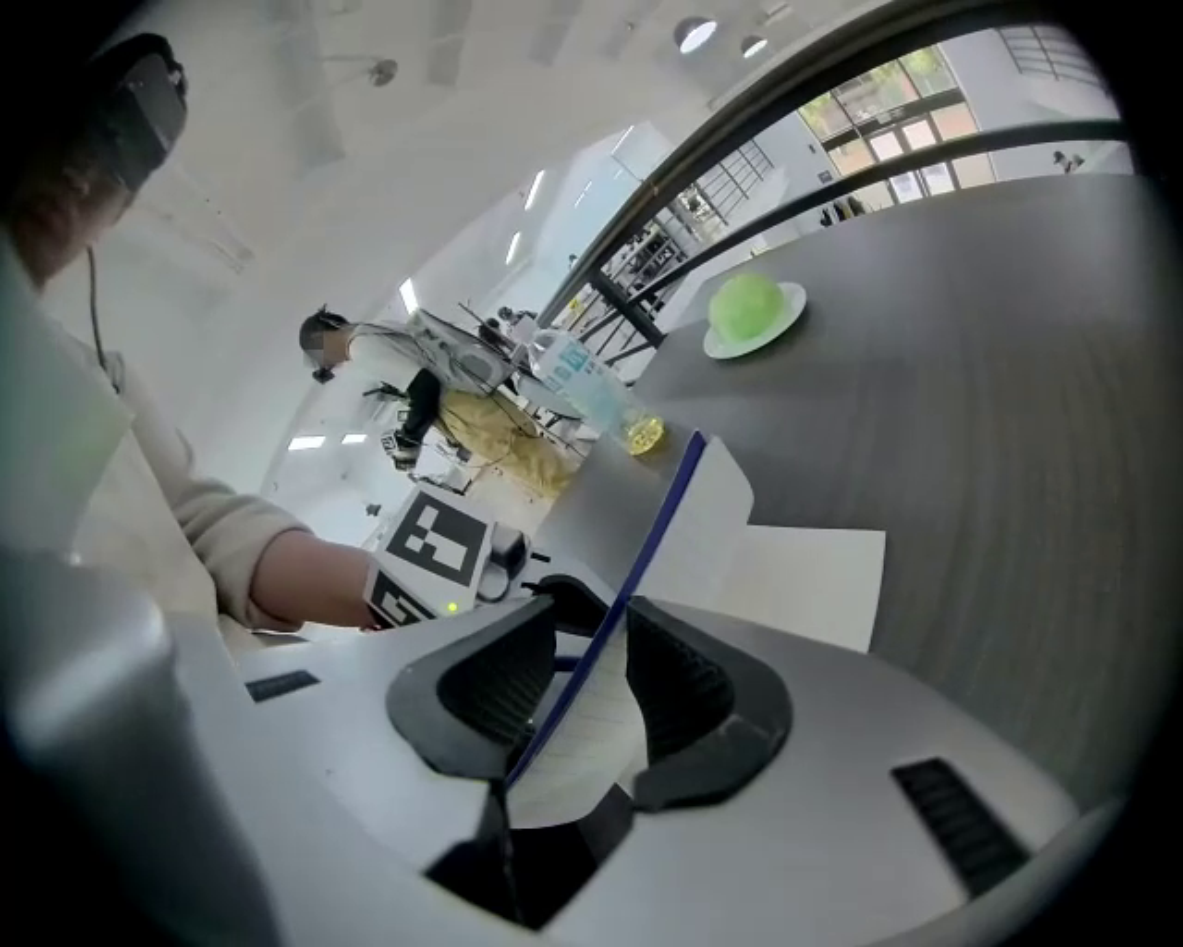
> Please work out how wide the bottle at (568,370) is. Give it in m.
0.057 m
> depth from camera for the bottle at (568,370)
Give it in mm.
290 mm
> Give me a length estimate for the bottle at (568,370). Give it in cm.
19.1 cm
